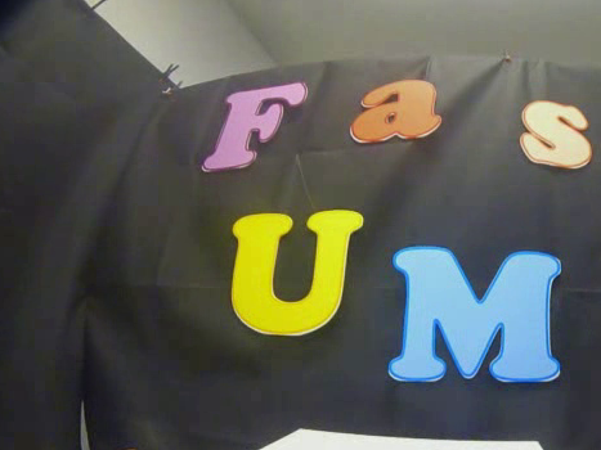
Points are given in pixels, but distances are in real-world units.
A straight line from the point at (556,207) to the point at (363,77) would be 66.1 cm long.
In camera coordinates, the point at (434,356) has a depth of 72.9 cm.
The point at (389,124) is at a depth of 100.3 cm.
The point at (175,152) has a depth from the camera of 117.8 cm.
